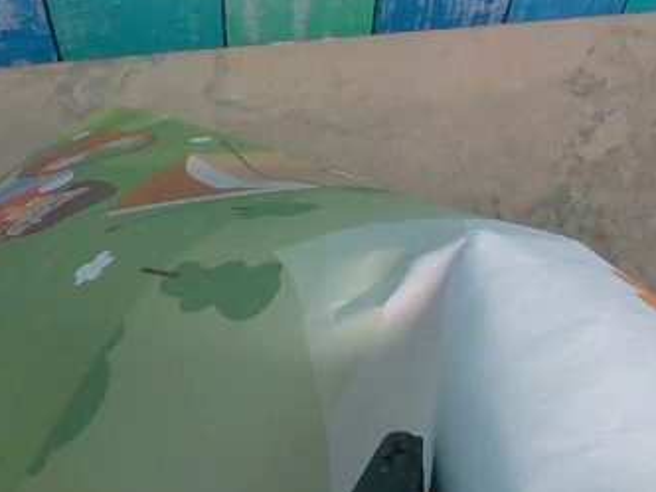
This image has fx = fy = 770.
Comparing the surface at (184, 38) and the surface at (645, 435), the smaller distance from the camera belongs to the surface at (645, 435).
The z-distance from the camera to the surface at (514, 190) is 41.5 centimetres.
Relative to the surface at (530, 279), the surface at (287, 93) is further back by 34.6 centimetres.
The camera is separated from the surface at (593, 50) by 48.7 centimetres.
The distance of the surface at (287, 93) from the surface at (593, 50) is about 20.7 centimetres.
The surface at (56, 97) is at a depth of 43.3 centimetres.
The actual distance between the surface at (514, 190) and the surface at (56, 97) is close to 25.2 centimetres.
